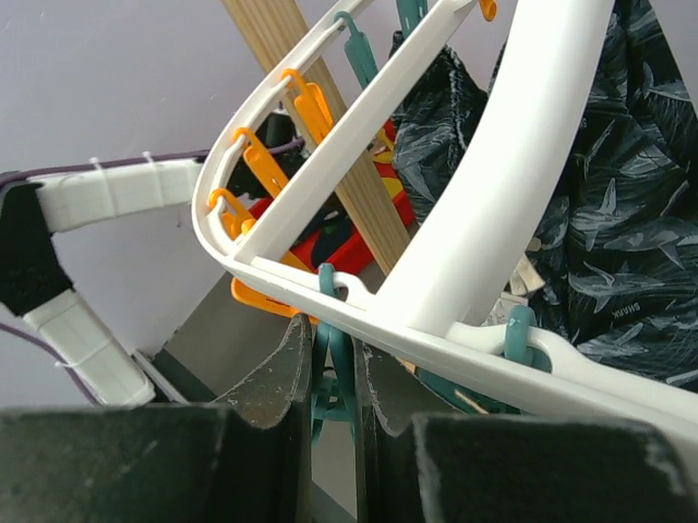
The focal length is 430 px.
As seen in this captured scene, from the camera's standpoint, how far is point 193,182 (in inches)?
20.61

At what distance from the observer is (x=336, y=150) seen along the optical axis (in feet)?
0.586

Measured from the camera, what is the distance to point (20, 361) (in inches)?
29.41

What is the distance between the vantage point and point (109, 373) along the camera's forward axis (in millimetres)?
522

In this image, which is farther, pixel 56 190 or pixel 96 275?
pixel 96 275

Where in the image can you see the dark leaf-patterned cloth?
(611, 218)

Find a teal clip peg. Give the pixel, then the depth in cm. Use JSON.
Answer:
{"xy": [329, 339], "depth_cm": 11.9}

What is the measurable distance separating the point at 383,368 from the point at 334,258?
580mm

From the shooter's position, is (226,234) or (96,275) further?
(96,275)

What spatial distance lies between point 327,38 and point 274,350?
0.543m

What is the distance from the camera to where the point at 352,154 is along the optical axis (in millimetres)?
186

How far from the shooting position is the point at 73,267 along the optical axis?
77.2 cm

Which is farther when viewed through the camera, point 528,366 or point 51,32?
point 51,32

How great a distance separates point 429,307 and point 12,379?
91.3cm

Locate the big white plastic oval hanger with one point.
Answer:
(469, 218)

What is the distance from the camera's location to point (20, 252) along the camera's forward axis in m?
0.407

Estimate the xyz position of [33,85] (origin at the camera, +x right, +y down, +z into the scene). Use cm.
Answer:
(-49.9, -28.4, 66.8)

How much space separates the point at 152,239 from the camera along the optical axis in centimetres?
85.8

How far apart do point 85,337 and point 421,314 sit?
20.25 inches

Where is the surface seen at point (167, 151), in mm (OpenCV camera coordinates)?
(-356, -223, 834)
